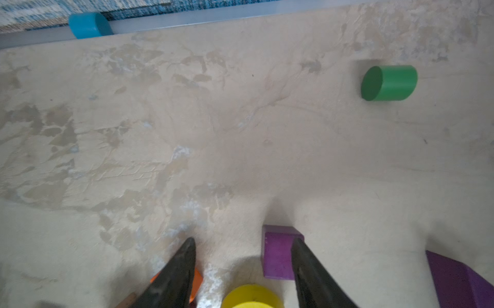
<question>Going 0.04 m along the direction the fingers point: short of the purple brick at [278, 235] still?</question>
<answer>no</answer>
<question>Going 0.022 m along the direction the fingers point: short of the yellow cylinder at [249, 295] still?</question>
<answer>no</answer>
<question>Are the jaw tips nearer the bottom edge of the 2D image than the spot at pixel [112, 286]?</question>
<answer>No.</answer>
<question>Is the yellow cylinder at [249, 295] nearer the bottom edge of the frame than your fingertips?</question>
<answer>Yes.</answer>
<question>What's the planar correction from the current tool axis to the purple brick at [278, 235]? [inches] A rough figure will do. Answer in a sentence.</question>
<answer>The in-plane displacement from the gripper axis to the purple brick at [278, 235] amounts to 1 in right and 1 in down.</answer>
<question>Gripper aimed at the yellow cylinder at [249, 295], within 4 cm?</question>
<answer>no</answer>
